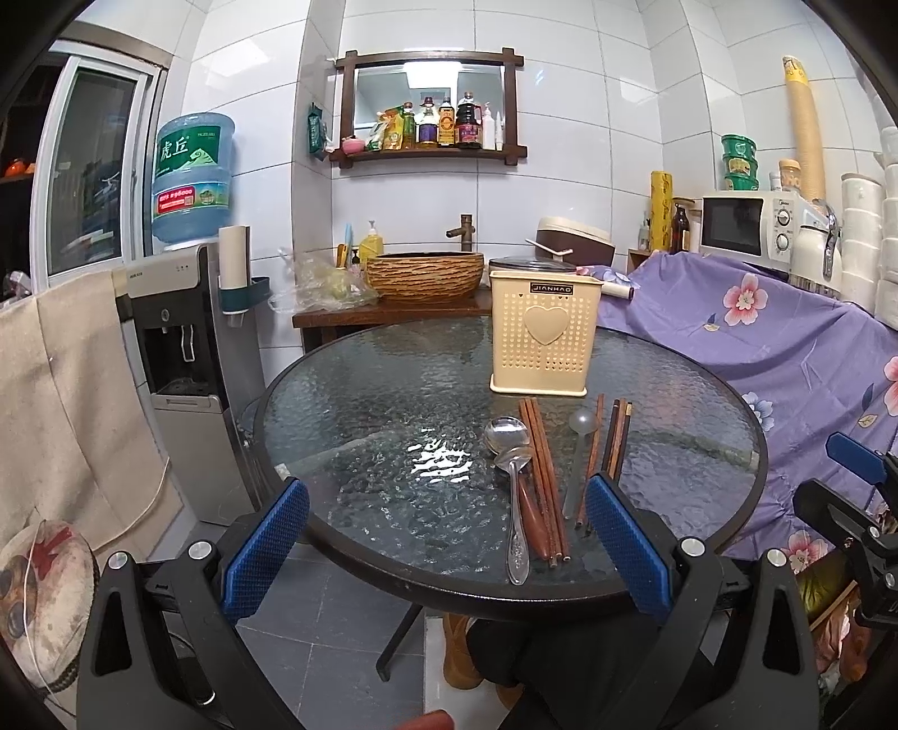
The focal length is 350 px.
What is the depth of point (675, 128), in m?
0.976
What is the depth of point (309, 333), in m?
1.033
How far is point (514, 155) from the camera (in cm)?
113.2
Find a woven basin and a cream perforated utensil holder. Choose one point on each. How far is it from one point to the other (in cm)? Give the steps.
Woven basin: pixel (447, 274), depth ≈ 96.8 cm
Cream perforated utensil holder: pixel (544, 315), depth ≈ 41.0 cm
Difference in the image plane ≈ 25.2 cm
Depth difference = 96.8 − 41.0 = 55.8 cm
Total distance = √(difference in the image plane² + depth difference²) = √(25.2² + 55.8²) = 61.2 cm
